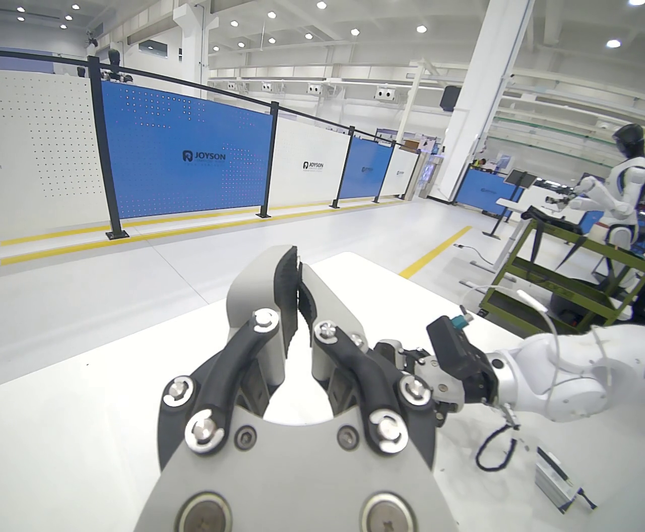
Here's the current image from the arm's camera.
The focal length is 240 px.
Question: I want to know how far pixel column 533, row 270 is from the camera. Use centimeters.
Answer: 156.1 centimeters.

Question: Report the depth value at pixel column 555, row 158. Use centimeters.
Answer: 489.8 centimeters.

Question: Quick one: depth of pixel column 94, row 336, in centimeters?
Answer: 105.6 centimeters.

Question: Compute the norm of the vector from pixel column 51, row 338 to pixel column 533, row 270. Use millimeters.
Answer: 2763 millimeters.

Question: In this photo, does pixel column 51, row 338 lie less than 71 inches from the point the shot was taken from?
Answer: Yep.

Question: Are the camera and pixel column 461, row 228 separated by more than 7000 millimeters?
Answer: Nope.

